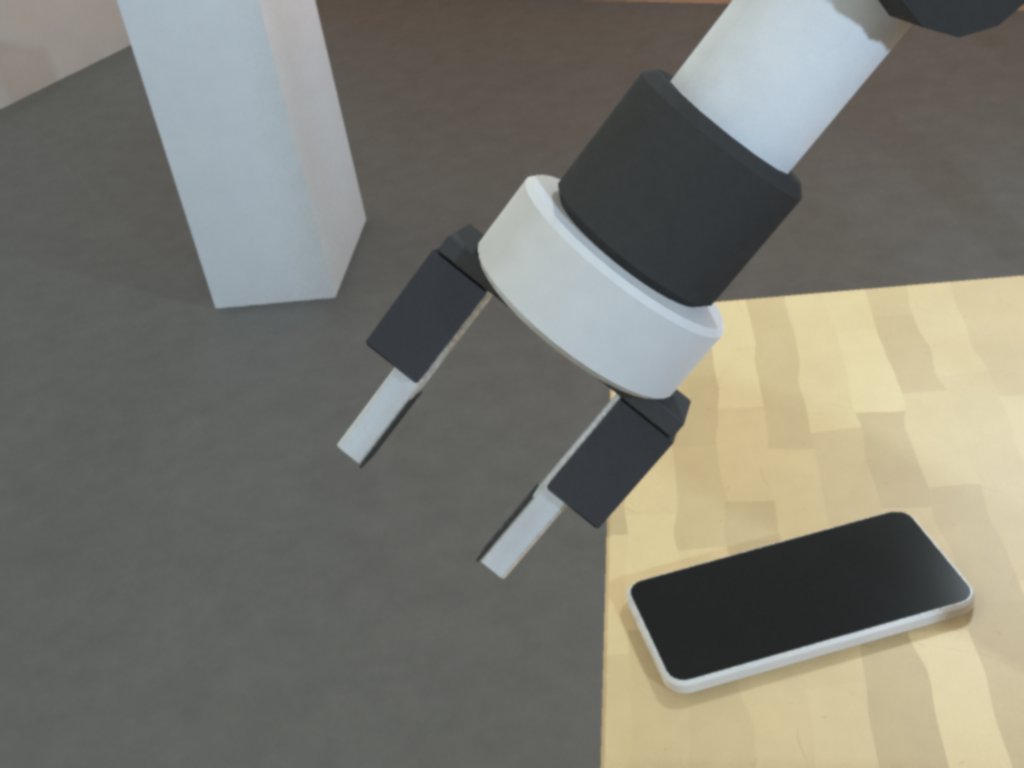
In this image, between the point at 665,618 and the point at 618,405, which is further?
the point at 665,618

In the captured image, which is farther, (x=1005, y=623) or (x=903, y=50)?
(x=903, y=50)

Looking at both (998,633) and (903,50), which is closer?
(998,633)

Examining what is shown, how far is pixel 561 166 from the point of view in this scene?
9.521 feet

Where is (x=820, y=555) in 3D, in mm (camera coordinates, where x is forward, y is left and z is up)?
(631, -157, -87)

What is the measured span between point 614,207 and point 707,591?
339mm

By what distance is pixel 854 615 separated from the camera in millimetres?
594

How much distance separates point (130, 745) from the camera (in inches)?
62.49

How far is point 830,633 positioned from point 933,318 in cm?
30.4

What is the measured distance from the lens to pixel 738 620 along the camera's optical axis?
602 mm

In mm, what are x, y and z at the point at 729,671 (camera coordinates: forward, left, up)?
(577, -101, -134)

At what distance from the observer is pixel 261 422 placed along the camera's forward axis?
2175mm

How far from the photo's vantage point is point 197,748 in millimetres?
1566

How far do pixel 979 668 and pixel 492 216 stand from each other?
88.05 inches

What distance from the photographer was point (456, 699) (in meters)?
1.57

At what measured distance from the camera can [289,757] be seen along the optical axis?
153.2cm

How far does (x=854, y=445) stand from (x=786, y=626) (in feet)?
0.52

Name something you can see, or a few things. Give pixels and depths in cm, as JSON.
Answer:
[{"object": "phone", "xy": [795, 600], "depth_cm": 60.8}]
